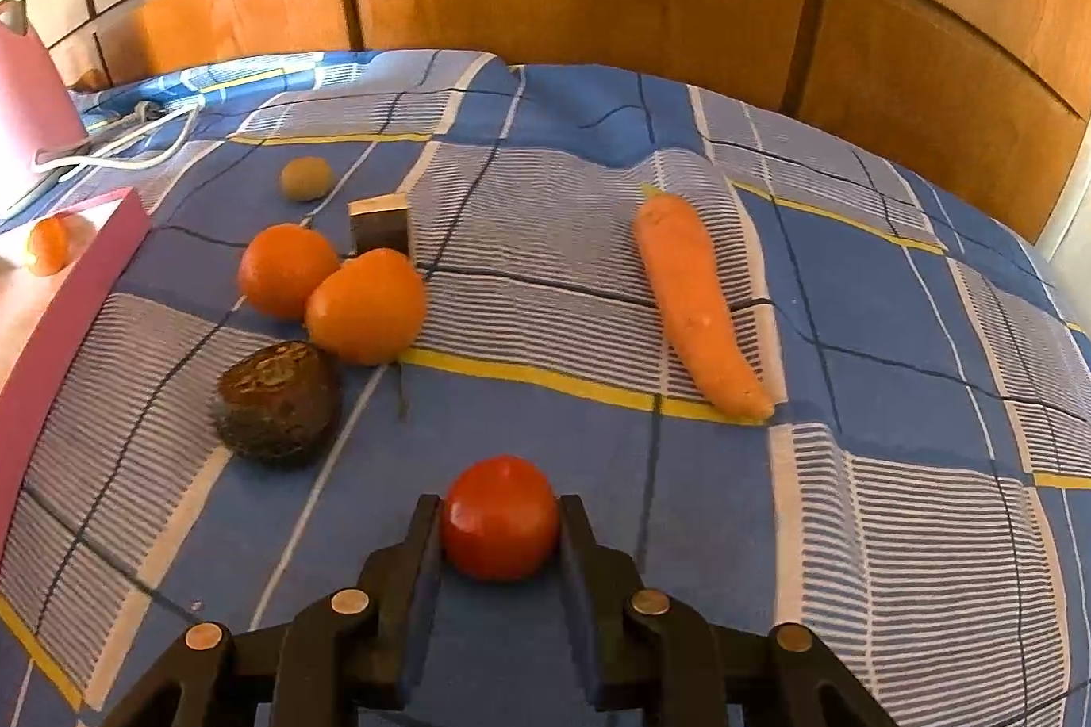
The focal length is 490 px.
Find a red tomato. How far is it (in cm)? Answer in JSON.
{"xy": [500, 518], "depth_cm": 10.8}
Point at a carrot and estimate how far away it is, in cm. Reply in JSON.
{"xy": [694, 304], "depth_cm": 15.8}
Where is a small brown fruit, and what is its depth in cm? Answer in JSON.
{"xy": [305, 175], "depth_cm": 22.9}
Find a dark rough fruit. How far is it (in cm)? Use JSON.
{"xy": [277, 399], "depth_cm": 13.2}
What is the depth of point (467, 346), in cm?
17.1
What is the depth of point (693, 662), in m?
0.06
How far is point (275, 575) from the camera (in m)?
0.12
